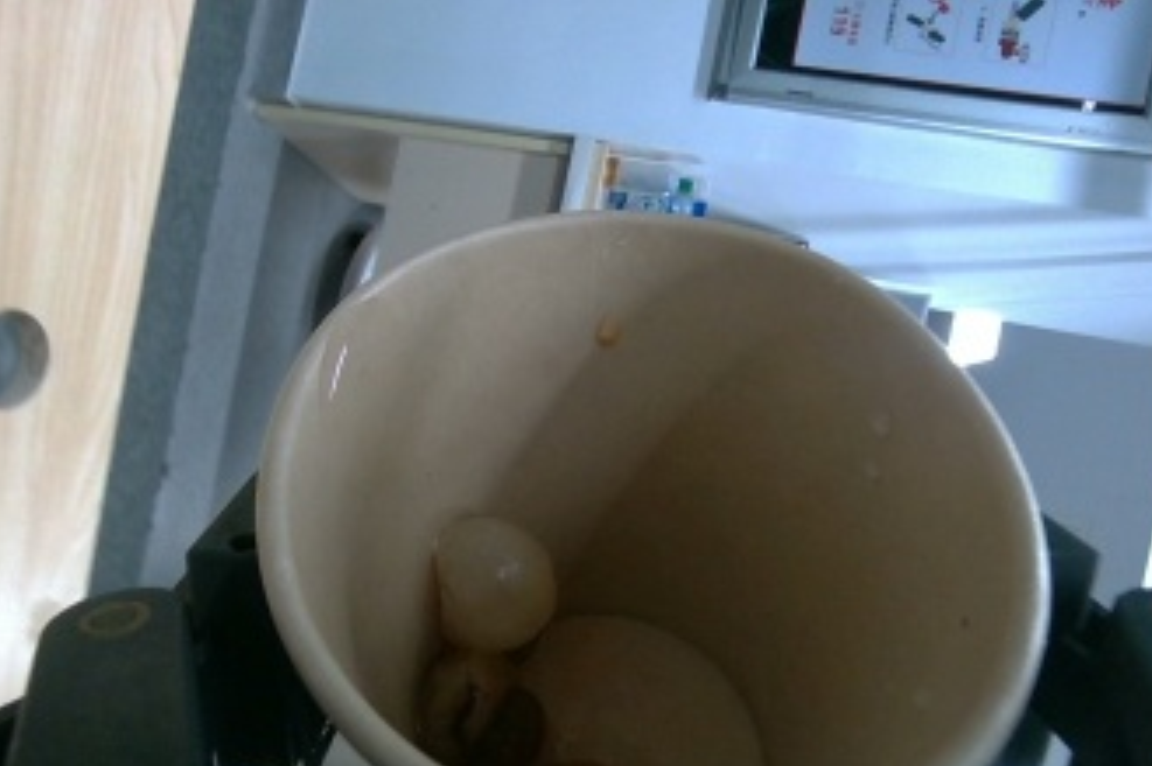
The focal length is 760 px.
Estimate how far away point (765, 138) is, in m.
1.406
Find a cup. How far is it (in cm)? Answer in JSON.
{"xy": [618, 379], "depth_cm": 11.4}
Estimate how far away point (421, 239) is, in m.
1.514
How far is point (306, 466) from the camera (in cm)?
7.6
